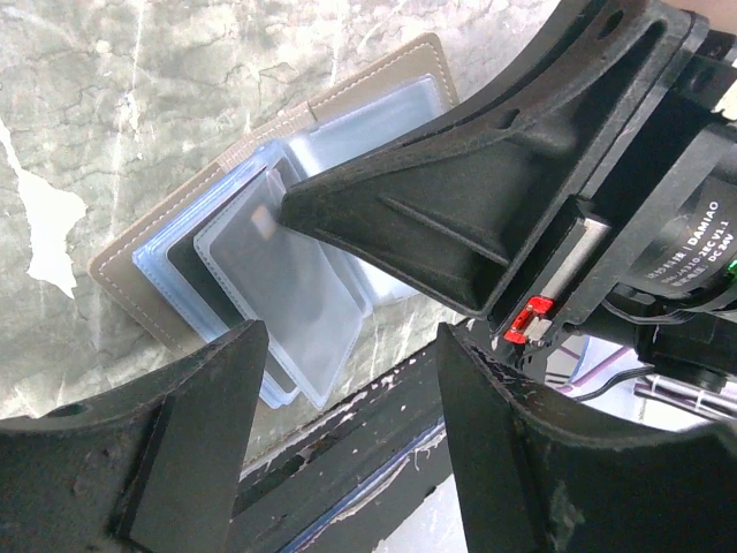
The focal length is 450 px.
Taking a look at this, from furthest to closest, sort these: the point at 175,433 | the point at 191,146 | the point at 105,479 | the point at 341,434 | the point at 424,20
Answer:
1. the point at 341,434
2. the point at 424,20
3. the point at 191,146
4. the point at 175,433
5. the point at 105,479

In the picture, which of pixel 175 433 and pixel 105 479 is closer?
pixel 105 479

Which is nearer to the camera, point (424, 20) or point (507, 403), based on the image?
point (507, 403)

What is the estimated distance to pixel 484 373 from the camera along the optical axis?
10.7 cm

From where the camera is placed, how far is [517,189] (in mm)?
142

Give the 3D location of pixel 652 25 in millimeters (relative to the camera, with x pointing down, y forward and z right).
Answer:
(-61, 107, 68)

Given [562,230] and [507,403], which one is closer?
[507,403]

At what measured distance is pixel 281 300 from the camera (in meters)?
0.17

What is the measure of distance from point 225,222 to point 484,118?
88mm

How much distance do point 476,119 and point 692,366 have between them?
0.929 ft

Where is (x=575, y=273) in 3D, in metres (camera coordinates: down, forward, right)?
(-0.002, 0.137, 0.063)

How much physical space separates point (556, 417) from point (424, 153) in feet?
0.28

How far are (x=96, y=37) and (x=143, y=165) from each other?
0.04 metres

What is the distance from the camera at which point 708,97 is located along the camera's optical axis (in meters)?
0.10

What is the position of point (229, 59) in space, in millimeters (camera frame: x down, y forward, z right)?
(-81, 164, -50)

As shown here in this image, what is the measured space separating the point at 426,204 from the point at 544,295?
0.156ft

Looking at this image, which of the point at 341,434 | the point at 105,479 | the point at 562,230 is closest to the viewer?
the point at 105,479

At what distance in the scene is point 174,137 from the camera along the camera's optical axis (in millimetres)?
157

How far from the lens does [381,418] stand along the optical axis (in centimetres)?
26.8

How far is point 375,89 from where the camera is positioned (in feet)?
0.59

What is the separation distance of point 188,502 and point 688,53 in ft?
0.49

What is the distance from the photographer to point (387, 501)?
0.927 ft

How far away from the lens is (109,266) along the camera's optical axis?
0.15 metres
